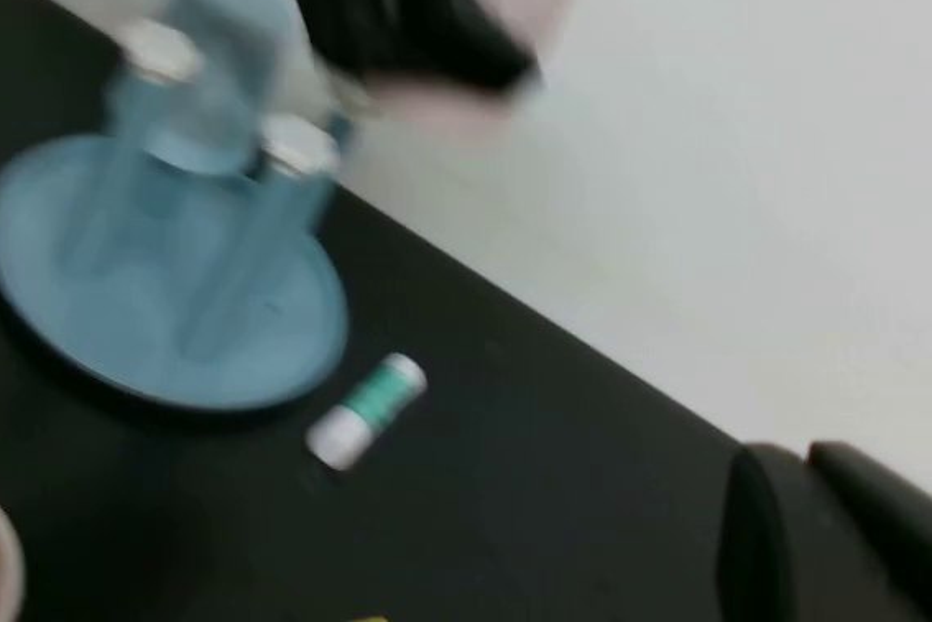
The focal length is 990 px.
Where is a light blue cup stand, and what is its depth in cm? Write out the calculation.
Location: (181, 280)
Opposite edges: (32, 149), (345, 313)
Span in the image = sqrt((345 - 32)**2 + (313 - 149)**2) = 353 px
True span ~ 17.7 cm
Distance from the camera = focal length * true span / span in the image = 990 * 17.7 / 353 = 49.6 cm
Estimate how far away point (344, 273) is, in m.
0.566
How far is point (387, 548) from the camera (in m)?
0.449
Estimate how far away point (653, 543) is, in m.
0.541
